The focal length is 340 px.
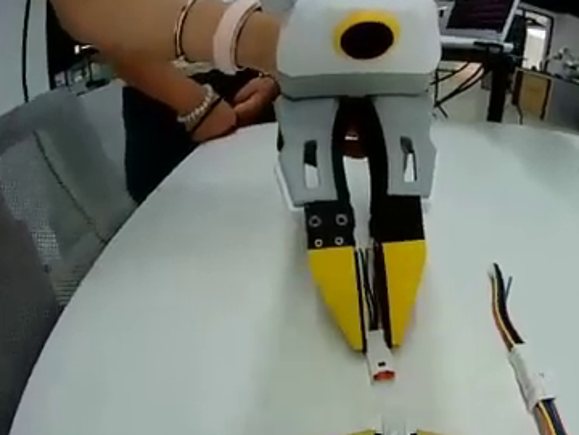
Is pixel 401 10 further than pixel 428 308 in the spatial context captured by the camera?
No

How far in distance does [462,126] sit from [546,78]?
4731mm

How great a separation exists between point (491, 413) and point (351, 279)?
3.40 inches

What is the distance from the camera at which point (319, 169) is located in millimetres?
160

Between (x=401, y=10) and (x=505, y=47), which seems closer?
(x=401, y=10)

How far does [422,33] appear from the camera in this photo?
4.62 inches

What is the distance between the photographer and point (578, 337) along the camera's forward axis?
0.402 ft

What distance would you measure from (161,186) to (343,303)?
314 mm

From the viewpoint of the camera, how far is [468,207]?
254 millimetres

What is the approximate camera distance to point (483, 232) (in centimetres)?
22.0

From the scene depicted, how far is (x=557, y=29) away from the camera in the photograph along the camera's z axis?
3.97 m

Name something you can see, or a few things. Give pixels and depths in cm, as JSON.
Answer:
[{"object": "white joint", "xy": [539, 392], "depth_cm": 9.5}]

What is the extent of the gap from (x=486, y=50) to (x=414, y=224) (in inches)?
18.05

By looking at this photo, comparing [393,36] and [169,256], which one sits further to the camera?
[169,256]

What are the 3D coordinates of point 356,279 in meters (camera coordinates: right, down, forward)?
(0.030, 0.028, 0.148)

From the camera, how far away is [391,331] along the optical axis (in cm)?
14.3

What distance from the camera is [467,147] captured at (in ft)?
1.29

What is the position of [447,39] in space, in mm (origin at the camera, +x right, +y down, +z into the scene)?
(237, -316, 476)
